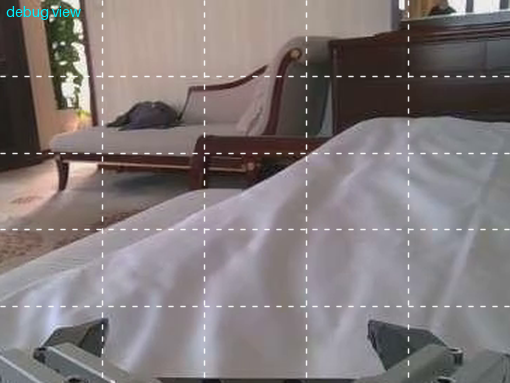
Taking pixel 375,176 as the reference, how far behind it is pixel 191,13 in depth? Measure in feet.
9.8

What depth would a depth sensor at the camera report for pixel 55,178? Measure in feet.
13.7

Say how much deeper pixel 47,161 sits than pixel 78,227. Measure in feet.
6.5

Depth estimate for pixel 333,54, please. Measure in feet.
9.9

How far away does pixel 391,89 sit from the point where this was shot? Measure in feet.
9.6

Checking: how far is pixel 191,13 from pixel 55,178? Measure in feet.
5.3

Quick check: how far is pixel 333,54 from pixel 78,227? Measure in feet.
5.4

